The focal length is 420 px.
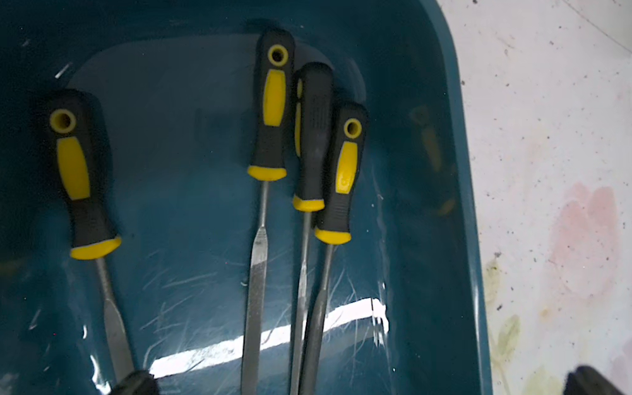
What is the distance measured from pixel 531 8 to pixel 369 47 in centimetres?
11.0

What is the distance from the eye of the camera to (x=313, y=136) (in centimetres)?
18.5

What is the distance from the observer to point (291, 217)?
0.205 m

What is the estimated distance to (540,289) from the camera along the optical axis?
9.67 inches

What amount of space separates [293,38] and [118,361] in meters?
0.149

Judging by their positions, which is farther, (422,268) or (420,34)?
(422,268)

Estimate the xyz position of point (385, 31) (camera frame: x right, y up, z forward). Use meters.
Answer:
(0.029, 0.064, 0.168)

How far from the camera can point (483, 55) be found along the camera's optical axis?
21.8 centimetres

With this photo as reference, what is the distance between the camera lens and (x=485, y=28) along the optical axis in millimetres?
216

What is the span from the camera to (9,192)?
0.170m

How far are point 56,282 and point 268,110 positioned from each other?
0.105 m

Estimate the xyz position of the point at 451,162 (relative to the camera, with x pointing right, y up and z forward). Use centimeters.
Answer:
(5.1, 1.3, 15.2)

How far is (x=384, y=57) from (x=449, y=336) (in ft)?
0.374

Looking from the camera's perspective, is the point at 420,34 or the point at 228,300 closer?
the point at 420,34

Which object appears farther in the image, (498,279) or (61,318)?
(498,279)

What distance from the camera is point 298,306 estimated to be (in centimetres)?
20.8

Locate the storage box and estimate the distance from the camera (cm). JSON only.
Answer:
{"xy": [467, 244], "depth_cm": 15.4}

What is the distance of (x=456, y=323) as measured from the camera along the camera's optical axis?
17.0cm
